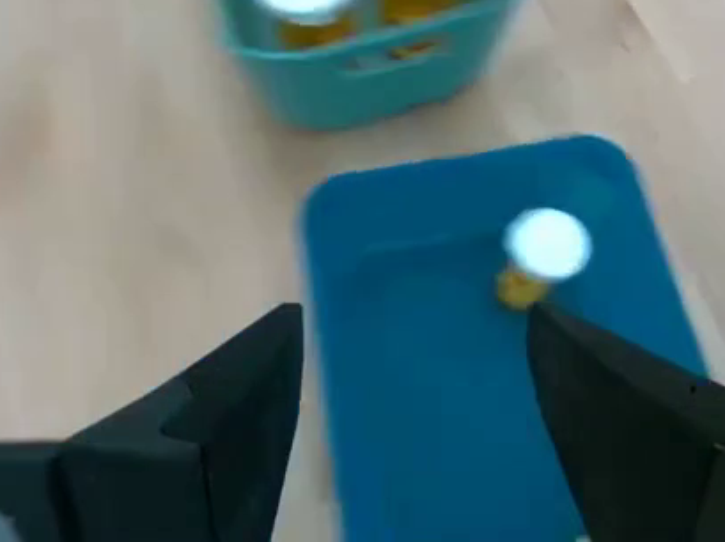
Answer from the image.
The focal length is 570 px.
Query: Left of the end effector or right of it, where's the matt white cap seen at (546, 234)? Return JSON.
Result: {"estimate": "right"}
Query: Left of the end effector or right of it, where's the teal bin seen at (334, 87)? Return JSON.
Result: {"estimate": "left"}
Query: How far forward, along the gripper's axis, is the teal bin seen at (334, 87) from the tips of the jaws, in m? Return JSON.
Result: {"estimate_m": 0.163}
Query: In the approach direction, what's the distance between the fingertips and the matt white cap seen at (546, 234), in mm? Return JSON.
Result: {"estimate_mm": 95}
